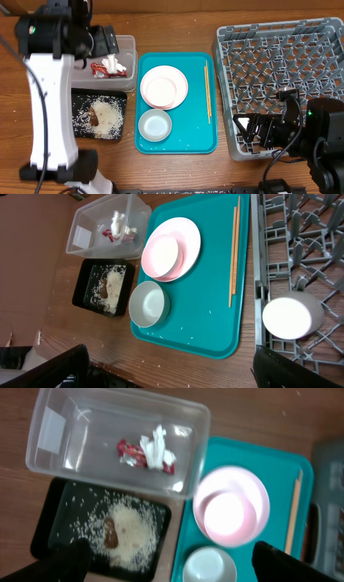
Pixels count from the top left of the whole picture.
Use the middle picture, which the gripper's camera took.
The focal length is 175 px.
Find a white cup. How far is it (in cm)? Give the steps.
Pixel: (293, 317)
Endpoints: (282, 294), (303, 336)
Size in pixels = sqrt((303 - 282)^2 + (336 - 294)^2) = 47 px
True size ≈ 5.8 cm
Distance from the camera = focal length * true size / size in pixels = 175 * 5.8 / 47 = 21.6 cm
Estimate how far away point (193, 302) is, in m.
0.427
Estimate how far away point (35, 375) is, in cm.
6.2
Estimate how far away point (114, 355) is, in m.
0.541
